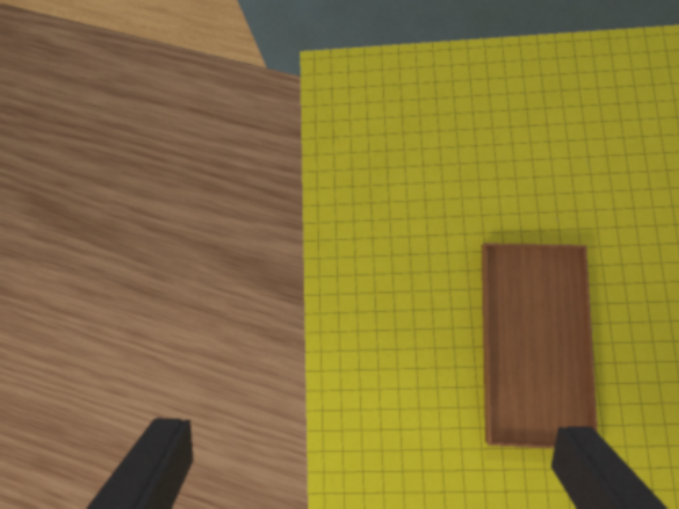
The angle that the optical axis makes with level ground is 81 degrees.
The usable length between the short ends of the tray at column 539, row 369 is 0.134 metres.
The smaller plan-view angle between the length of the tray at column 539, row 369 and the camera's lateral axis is 88 degrees.
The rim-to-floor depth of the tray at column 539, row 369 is 0.008 metres.
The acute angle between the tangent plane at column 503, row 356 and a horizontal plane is 0 degrees.
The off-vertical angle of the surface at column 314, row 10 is 0 degrees.
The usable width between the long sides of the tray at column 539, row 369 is 0.067 metres.
